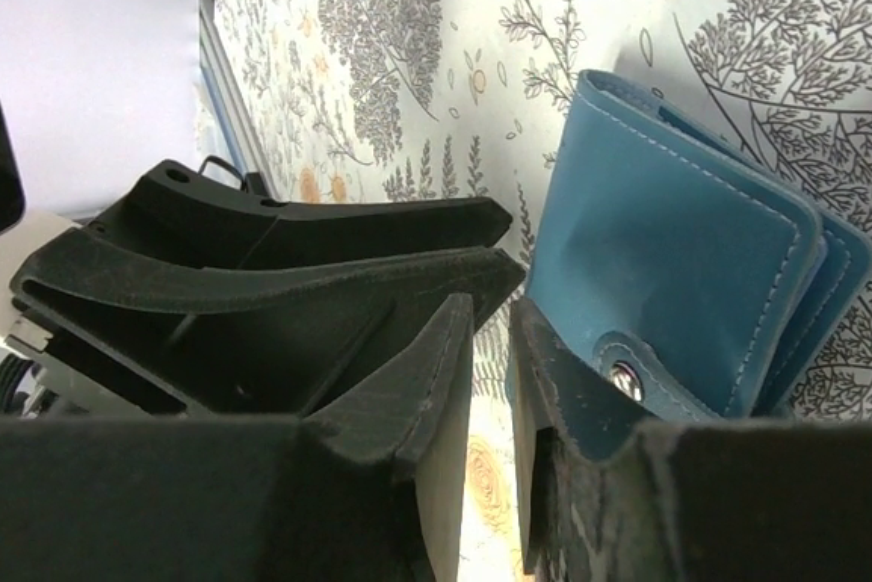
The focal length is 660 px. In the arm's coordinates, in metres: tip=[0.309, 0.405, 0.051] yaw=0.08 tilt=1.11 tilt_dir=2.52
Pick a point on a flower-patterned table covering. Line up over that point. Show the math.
Flower-patterned table covering: at (863, 3)
Where the gripper would land: (575, 286)
Offset right in the image: about 0.052 m
Offset up in the image: about 0.064 m
Image right, in the arm's axes = (cos(yaw), sin(yaw)) = (cos(0.08), sin(0.08)) = (0.997, 0.080)
Image up, in the arm's axes = (-sin(yaw), cos(yaw)) = (-0.080, 0.997)
Move = offset right * image right + offset up * image up = 0.052 * (0.997, 0.080) + 0.064 * (-0.080, 0.997) = (0.047, 0.068) m
Target = tip + move = (0.309, 0.405) + (0.047, 0.068) = (0.356, 0.473) m
Length of the move = sqrt(0.047^2 + 0.068^2) = 0.083 m
Lined up before moving (within 0.02 m)? 0.083 >= 0.02, so no
